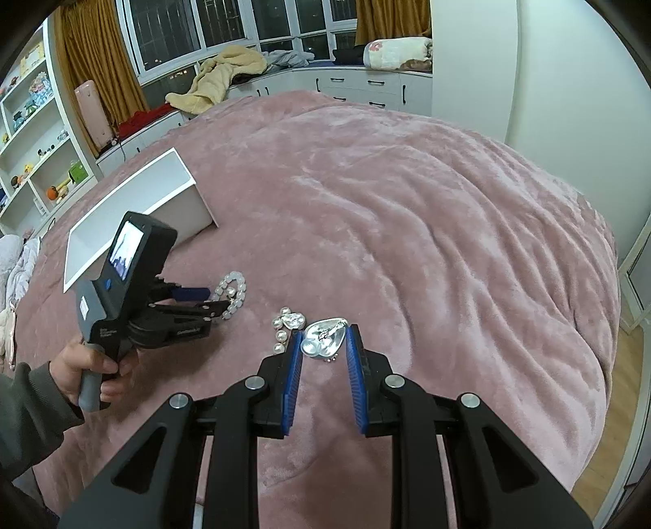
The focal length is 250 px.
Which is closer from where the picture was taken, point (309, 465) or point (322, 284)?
point (309, 465)

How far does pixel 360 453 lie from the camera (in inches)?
6.03

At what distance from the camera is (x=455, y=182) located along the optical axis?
1.120 feet

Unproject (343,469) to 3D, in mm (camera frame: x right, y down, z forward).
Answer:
(13, 153, 147)

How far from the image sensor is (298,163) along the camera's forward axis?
464mm

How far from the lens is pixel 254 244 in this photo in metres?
0.335

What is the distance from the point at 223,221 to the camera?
1.254 ft

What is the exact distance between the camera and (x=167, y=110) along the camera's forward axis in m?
1.241

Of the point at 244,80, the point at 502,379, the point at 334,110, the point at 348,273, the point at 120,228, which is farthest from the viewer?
the point at 244,80

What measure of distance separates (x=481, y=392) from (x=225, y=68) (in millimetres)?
2351

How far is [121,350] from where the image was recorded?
0.501 ft

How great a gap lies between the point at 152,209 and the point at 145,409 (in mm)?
266

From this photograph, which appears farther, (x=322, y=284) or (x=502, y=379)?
(x=322, y=284)

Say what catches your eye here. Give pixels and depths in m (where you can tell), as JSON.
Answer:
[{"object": "pearl earring", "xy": [284, 325]}, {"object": "bracelet", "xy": [234, 292]}, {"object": "pink blanket", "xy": [407, 212], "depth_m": 0.325}]

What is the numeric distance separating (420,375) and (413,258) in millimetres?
133

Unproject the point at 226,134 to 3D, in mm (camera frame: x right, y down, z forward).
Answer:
(-281, -386, 593)

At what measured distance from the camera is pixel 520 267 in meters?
0.236

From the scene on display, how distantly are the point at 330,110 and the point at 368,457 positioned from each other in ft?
2.650
